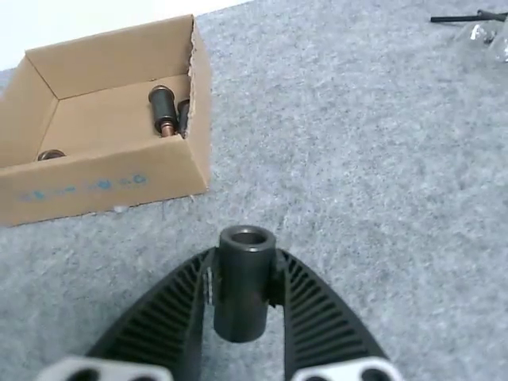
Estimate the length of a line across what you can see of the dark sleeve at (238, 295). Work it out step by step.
Physical size ≈ 4.2 cm
Edges: (232, 341), (249, 226)
Apparent size = √((249 - 232)² + (341 - 226)²) = 116 px
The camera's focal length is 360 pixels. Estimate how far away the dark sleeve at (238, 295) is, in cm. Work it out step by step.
Distance = focal length × physical size / apparent size = 360 × 4.2 / 116 = 13.0 cm
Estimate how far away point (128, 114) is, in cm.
30.8
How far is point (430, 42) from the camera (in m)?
0.301
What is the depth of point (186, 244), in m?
0.218
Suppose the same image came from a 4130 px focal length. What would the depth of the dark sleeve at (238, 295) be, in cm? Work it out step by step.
Distance = focal length × physical size / apparent size = 4130 × 4.2 / 116 = 149.5 cm
